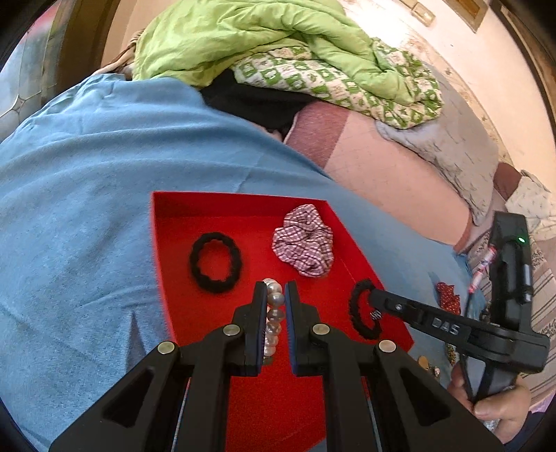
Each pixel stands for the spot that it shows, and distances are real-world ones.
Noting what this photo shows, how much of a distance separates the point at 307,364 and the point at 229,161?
306 mm

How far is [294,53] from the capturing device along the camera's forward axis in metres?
0.387

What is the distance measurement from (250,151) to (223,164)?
0.098 meters

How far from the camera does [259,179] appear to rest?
1.067ft

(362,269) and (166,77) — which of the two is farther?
(166,77)

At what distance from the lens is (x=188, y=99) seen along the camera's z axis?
13.97 inches

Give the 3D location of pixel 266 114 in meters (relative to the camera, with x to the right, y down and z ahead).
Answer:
(-0.025, -0.291, 0.469)

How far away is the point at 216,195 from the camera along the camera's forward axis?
8.40 inches

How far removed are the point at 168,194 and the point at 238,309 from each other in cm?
14.0

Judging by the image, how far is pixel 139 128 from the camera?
24.5cm

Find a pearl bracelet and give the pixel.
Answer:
[272, 314]

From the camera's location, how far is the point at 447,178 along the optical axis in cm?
51.9

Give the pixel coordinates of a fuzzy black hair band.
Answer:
(215, 262)

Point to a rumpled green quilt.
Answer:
(243, 39)

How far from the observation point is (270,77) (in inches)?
15.33

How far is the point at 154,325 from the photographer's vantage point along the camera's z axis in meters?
0.133

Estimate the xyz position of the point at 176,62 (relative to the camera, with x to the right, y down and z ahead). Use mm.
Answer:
(-210, -358, 305)

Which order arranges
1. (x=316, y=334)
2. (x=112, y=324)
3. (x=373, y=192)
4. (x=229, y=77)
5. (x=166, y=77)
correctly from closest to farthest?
1. (x=316, y=334)
2. (x=112, y=324)
3. (x=166, y=77)
4. (x=229, y=77)
5. (x=373, y=192)

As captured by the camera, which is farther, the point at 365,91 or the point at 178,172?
the point at 365,91

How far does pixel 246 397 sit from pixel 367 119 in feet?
1.912

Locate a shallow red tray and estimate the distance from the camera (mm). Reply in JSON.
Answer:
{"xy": [166, 243], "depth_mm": 181}
